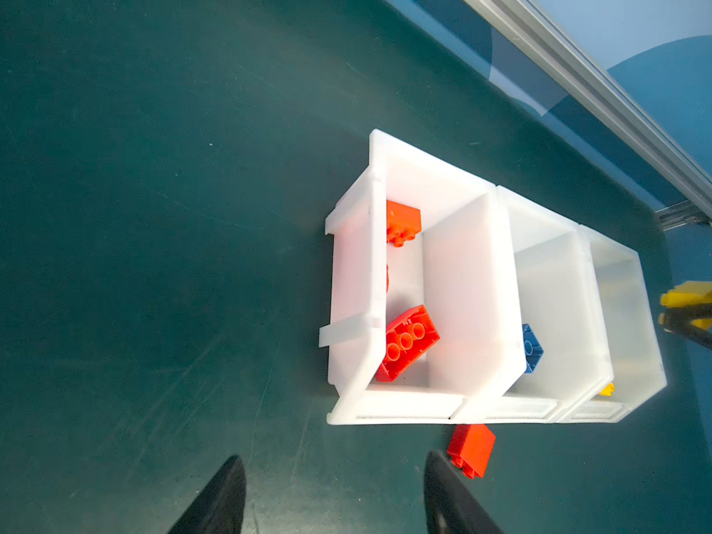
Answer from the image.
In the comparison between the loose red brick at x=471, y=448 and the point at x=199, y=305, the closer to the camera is the point at x=199, y=305.
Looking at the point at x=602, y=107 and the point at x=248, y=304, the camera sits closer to the point at x=248, y=304.
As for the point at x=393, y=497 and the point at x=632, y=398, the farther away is the point at x=632, y=398.
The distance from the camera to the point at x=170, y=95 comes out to 221 mm.
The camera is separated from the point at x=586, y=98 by 459 mm.
